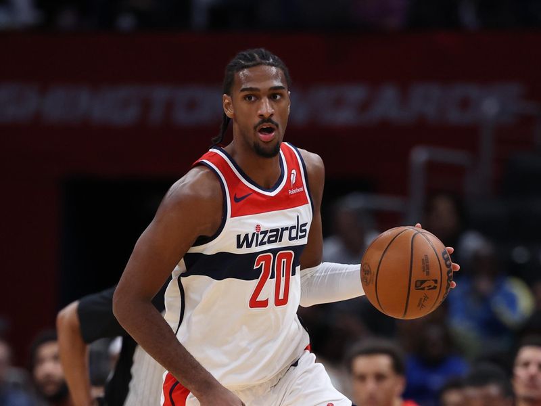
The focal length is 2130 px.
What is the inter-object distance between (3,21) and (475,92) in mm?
6543

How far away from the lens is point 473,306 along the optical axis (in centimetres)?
1903

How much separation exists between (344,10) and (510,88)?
6.70 feet

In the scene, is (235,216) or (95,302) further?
(95,302)

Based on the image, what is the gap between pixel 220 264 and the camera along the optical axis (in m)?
8.62

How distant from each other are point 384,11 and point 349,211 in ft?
11.3

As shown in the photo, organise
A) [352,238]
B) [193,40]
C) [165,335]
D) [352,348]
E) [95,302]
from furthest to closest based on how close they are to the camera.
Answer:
1. [193,40]
2. [352,238]
3. [352,348]
4. [95,302]
5. [165,335]

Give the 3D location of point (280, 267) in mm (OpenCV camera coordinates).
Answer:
(44, 269, 8852)

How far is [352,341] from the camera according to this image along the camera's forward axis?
719 inches

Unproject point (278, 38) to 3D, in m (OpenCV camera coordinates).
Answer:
(0.09, -1.81, 23.56)

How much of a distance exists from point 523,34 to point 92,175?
6165 millimetres

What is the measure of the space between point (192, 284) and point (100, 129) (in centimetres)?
1672

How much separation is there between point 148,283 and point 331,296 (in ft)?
4.85

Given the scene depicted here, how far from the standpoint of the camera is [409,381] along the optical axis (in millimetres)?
16953

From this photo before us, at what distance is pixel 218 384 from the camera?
27.4 feet

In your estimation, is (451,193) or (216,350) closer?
(216,350)

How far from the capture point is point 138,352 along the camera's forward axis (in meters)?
10.6

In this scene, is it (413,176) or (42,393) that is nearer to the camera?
(42,393)

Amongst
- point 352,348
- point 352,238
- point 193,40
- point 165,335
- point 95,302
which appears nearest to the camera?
point 165,335

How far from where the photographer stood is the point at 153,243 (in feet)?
27.0

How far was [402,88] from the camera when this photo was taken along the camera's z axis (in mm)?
23062

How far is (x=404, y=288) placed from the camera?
348 inches

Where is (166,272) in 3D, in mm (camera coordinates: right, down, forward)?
(-406, 271, 8320)
